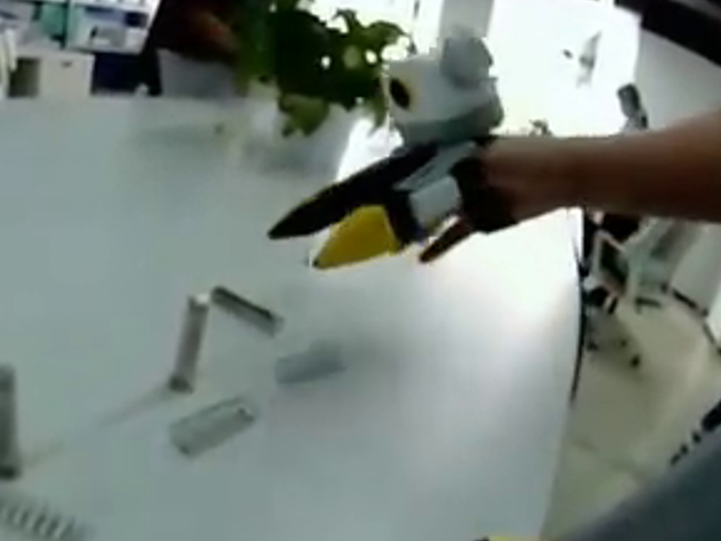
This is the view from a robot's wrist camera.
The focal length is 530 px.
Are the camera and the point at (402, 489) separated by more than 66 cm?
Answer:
nope
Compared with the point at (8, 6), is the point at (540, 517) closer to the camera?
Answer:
yep
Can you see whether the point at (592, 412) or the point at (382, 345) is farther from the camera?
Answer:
the point at (592, 412)
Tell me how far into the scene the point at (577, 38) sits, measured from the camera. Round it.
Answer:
roughly 433 cm
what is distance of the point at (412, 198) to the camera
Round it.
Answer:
roughly 32 cm
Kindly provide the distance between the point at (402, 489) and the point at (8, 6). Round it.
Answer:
roughly 475 cm
